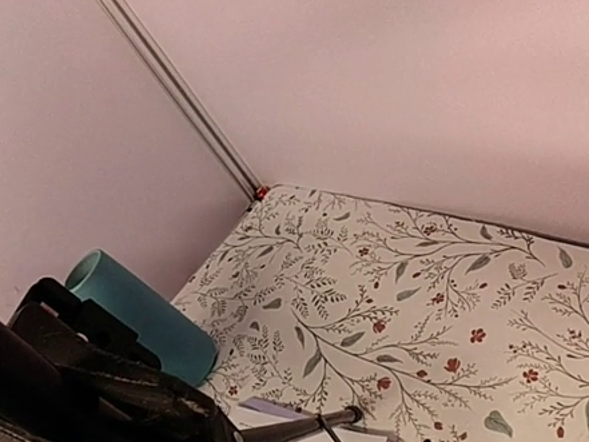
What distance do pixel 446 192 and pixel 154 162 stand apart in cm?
50.7

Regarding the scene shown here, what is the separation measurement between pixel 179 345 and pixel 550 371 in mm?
433

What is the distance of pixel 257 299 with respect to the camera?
0.645m

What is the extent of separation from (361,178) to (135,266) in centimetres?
43.3

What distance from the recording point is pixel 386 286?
1.761ft

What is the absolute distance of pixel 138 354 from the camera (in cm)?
16.9

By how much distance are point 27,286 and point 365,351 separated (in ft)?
1.825

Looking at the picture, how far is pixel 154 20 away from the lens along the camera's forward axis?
67.7 cm

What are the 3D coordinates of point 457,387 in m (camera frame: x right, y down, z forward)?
(0.155, 0.159, 0.395)

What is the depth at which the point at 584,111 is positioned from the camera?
1.072 ft

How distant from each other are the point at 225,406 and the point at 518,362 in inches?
13.74

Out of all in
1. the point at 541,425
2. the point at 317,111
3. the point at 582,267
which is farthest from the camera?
the point at 317,111

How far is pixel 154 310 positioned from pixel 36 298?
395mm

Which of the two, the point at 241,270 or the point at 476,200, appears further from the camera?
the point at 241,270

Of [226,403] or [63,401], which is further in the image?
[226,403]

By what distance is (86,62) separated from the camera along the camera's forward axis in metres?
0.676

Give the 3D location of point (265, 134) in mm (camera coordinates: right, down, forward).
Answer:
(-48, -142, 738)

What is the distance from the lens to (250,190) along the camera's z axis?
90.7 centimetres

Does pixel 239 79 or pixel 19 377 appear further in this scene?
pixel 239 79

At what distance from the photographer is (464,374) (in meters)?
0.401

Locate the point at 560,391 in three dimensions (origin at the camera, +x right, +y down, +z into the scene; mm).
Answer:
(234, 149, 334)

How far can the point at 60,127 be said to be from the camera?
0.670 meters

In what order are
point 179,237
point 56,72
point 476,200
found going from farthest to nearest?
1. point 179,237
2. point 56,72
3. point 476,200
